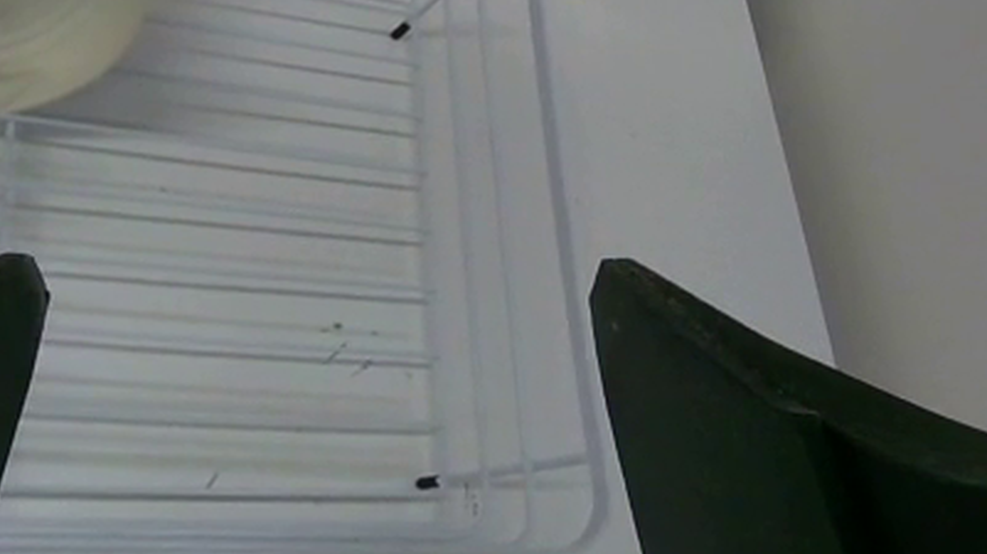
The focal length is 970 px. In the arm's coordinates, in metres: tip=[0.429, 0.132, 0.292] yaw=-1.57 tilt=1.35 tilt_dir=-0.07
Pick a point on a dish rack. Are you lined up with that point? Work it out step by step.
Dish rack: pixel (294, 225)
Going straight down, the gripper lands at: (133, 503)
Error right in the image ~ 0.062 m
Error up in the image ~ 0.130 m
Image right, in the arm's axes = (cos(yaw), sin(yaw)) = (cos(-1.57), sin(-1.57)) = (0.001, -1.000)
Image up, in the arm's axes = (-sin(yaw), cos(yaw)) = (1.000, 0.001)
Move = error right * image right + error up * image up = 0.062 * (0.001, -1.000) + 0.130 * (1.000, 0.001) = (0.130, -0.062) m
New position = tip + move = (0.429, 0.132) + (0.130, -0.062) = (0.559, 0.070) m
Distance to move = sqrt(0.130**2 + (-0.062)**2) = 0.144 m
Lined up (within 0.02 m)? 0.144 >= 0.02, so no
